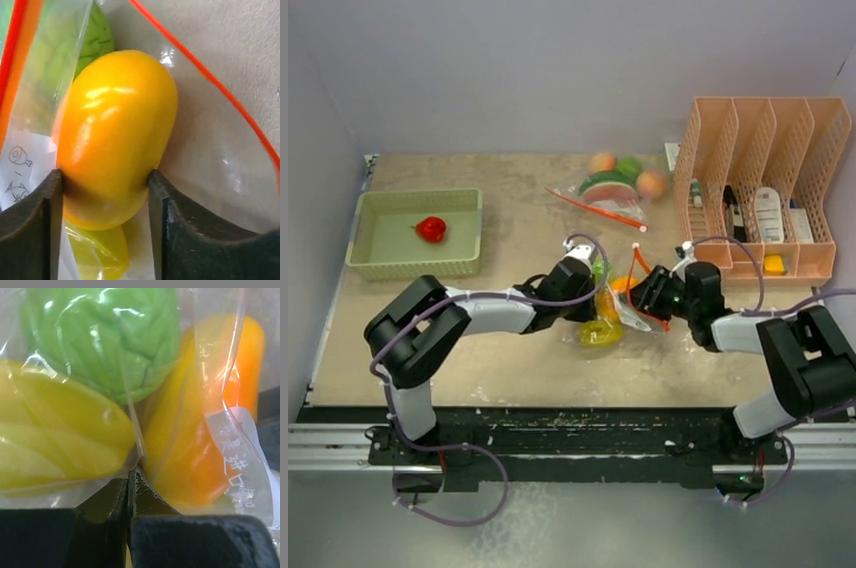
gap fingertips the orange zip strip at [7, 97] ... 70 millimetres
